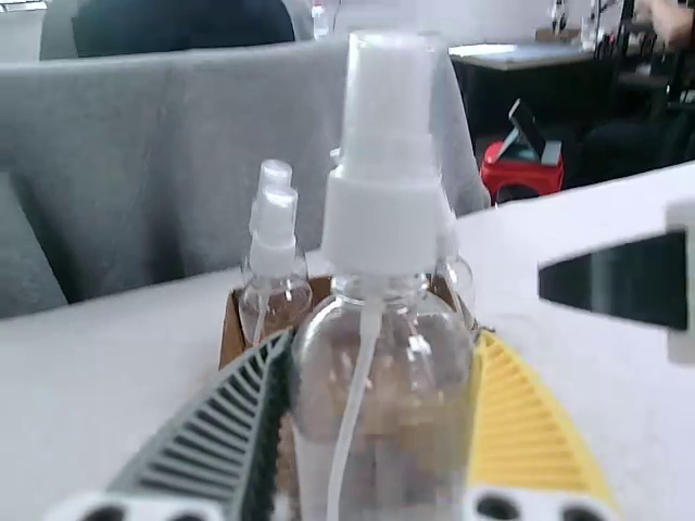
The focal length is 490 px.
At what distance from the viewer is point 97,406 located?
370 mm

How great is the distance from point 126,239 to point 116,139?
103mm

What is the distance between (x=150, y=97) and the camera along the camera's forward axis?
429 millimetres

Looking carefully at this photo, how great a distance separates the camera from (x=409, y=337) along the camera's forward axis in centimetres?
10.3

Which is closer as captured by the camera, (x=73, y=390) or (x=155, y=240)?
(x=73, y=390)

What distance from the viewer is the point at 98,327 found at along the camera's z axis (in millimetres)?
468

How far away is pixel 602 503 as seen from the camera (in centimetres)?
7.6

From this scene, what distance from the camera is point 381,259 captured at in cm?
9.5

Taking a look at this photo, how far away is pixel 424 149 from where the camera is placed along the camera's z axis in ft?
0.306

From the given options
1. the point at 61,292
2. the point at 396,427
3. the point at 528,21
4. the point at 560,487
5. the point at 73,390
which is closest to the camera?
the point at 560,487

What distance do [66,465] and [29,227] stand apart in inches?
9.71

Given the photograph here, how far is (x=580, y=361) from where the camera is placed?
0.328 metres

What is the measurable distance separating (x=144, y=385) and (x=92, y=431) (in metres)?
0.048

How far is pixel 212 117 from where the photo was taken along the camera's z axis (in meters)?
0.448

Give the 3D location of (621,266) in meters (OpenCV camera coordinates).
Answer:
(0.080, 0.002, 0.144)

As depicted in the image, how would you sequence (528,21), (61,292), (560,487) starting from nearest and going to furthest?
(560,487), (61,292), (528,21)

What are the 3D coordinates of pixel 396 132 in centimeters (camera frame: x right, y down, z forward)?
(0.9, -2.3, 9.0)

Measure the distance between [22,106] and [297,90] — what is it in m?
0.235

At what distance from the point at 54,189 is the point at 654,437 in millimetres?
505

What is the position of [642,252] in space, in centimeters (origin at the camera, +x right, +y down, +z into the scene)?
(8.2, -0.2, 13.8)

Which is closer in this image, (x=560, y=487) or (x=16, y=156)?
(x=560, y=487)

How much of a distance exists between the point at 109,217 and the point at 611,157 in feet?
4.246
